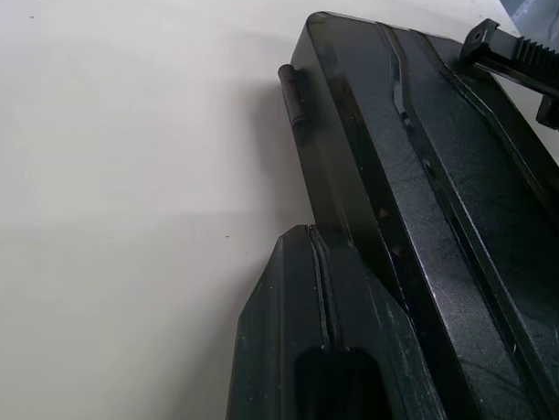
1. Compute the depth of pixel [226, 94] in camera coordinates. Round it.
0.13 m.
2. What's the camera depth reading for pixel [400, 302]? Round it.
Pixel [400, 302] sits about 0.07 m away.
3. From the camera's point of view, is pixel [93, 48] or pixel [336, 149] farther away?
I think pixel [93, 48].
